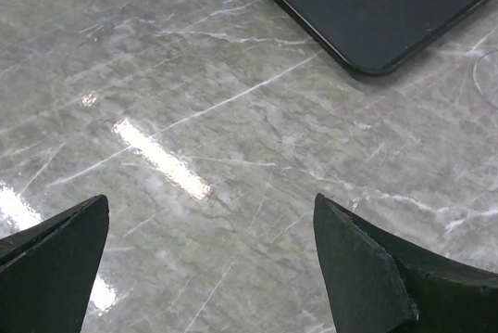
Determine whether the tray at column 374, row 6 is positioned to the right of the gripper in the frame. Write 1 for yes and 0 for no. 1
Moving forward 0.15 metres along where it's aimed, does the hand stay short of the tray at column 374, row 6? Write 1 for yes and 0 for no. 1
